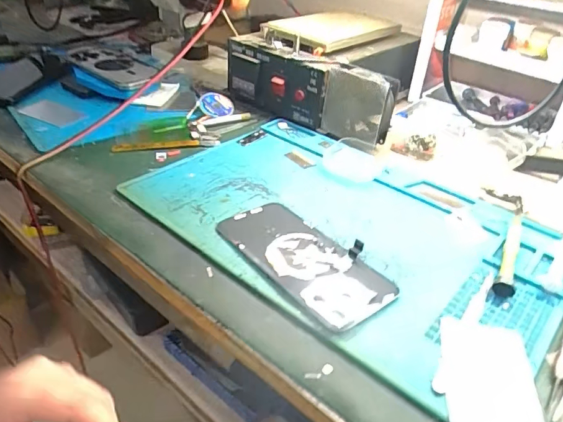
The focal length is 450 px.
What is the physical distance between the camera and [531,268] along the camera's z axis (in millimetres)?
371

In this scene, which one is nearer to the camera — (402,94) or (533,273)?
(533,273)

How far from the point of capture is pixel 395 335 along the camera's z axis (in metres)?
0.310

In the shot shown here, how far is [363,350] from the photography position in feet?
0.981

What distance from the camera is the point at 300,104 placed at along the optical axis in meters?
0.553

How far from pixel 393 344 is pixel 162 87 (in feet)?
1.630

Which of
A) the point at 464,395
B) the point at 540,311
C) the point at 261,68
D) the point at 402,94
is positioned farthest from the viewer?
the point at 402,94

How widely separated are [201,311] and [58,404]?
0.105 metres

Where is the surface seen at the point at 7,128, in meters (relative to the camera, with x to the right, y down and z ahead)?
(-0.327, -0.098, 0.534)

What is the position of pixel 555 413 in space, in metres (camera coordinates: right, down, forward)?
(0.166, 0.123, 0.271)

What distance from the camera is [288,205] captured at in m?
0.434

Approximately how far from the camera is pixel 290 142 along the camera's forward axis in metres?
0.540

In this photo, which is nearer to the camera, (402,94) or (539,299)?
(539,299)

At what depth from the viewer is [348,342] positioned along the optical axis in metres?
0.303

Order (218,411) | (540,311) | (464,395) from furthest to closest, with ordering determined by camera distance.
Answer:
1. (218,411)
2. (540,311)
3. (464,395)

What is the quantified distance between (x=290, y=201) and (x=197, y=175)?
10.6 centimetres

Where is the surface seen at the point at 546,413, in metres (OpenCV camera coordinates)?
(0.162, 0.124, 0.274)

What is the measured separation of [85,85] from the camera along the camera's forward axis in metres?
0.617

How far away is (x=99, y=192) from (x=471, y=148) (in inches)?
16.74

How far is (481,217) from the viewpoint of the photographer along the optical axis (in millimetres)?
430

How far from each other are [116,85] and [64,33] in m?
0.351

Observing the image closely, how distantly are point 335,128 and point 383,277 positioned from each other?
256mm

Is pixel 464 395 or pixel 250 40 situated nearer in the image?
pixel 464 395
